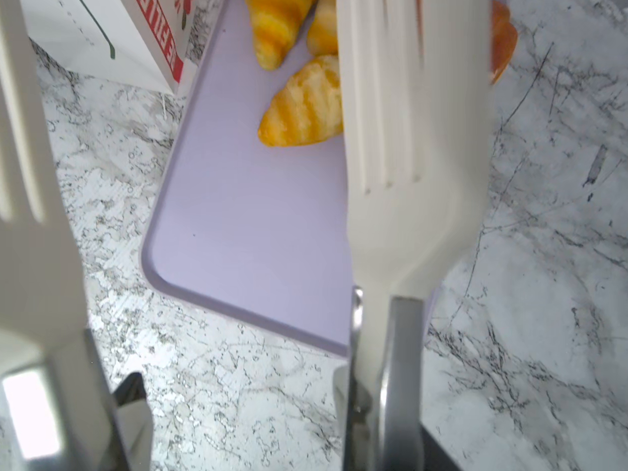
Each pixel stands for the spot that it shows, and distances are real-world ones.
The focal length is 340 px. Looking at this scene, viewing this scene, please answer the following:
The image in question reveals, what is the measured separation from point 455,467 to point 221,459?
301mm

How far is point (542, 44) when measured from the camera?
1.225ft

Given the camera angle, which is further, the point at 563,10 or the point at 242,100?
the point at 563,10

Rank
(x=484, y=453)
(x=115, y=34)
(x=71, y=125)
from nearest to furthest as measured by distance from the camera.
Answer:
(x=115, y=34)
(x=71, y=125)
(x=484, y=453)

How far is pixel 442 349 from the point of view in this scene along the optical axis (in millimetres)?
354

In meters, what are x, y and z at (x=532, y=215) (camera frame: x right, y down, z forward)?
(0.207, -0.021, 0.371)

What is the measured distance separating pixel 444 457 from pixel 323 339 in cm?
25.6

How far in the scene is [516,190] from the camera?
14.50 inches

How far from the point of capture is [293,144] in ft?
0.987

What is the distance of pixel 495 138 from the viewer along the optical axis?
364 millimetres

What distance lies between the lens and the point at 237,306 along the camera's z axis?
31.2 cm

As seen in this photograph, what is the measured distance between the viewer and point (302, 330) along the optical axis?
1.062ft

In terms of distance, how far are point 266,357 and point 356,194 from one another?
0.267m

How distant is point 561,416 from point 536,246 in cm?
14.7

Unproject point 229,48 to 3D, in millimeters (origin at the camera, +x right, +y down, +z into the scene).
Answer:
(-83, -172, 306)

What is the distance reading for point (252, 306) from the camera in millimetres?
314

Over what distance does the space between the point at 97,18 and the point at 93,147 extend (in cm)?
12.5

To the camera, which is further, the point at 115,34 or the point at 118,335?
the point at 118,335

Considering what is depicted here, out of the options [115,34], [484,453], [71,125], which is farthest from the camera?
[484,453]

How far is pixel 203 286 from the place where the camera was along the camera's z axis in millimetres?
305

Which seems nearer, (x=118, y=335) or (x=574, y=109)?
(x=118, y=335)

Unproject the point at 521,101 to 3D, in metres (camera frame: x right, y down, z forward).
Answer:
(0.203, -0.128, 0.369)

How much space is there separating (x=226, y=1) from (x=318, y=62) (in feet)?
0.386
